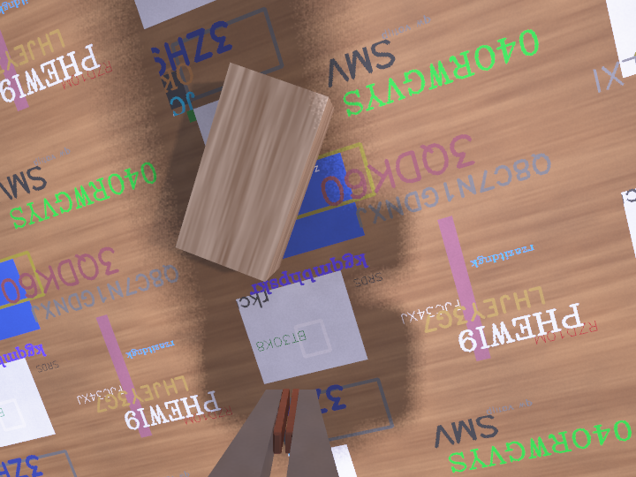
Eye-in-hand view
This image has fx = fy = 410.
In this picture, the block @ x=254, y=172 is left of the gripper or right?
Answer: Left.
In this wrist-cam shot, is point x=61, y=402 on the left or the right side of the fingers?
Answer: Left.
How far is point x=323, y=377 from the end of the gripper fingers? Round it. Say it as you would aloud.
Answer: Eight centimetres.
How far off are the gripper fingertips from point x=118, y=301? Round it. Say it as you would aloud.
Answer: Thirteen centimetres.
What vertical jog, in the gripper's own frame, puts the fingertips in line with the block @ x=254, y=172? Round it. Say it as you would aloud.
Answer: Up by eight centimetres.
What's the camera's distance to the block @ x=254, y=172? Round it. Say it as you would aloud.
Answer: Seventeen centimetres.
